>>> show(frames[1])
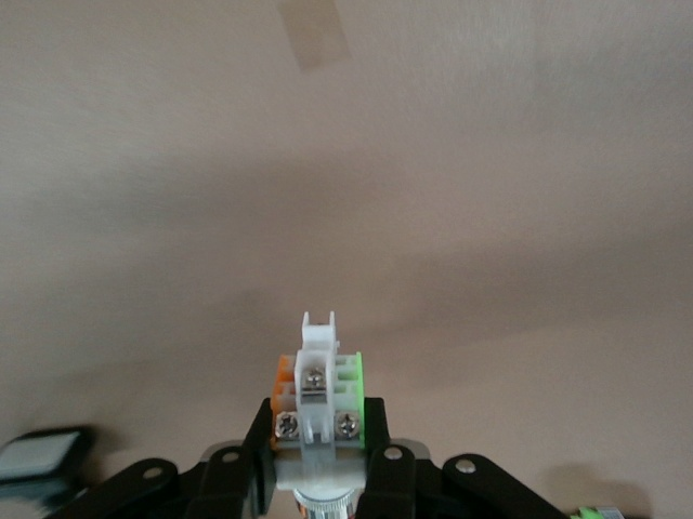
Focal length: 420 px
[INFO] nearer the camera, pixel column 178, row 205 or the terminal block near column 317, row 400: terminal block near column 317, row 400
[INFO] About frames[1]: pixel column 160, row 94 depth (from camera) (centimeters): 19
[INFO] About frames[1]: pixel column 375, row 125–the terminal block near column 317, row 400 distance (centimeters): 13
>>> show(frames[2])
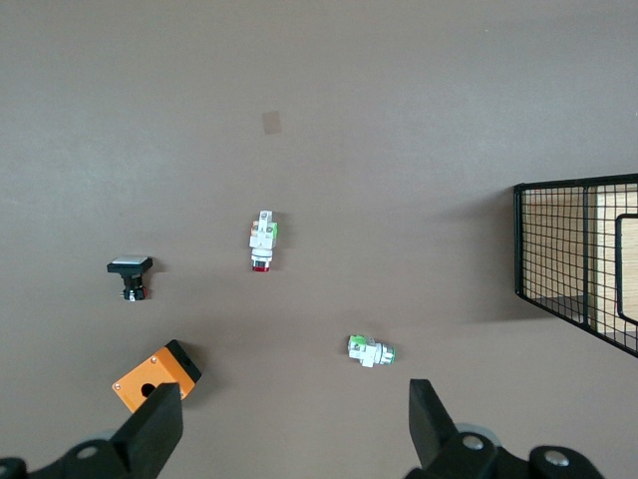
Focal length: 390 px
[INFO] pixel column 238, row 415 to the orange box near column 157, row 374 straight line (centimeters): 15
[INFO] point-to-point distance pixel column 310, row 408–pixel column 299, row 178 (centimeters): 34
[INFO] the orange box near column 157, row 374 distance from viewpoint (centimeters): 51
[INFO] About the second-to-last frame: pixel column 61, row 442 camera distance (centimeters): 25
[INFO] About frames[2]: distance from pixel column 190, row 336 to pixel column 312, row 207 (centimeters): 26
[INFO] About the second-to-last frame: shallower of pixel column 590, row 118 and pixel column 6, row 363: pixel column 590, row 118
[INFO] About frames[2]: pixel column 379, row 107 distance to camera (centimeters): 53
